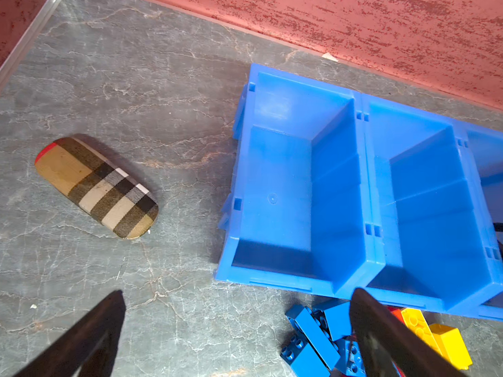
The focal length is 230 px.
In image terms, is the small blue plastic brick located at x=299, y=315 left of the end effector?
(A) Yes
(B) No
(B)
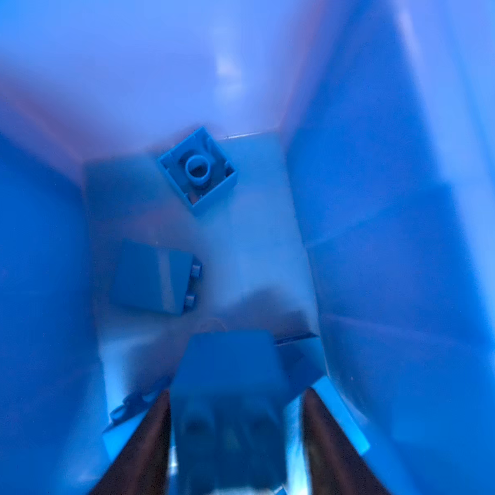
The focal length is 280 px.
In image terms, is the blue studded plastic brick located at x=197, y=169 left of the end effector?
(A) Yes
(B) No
(A)
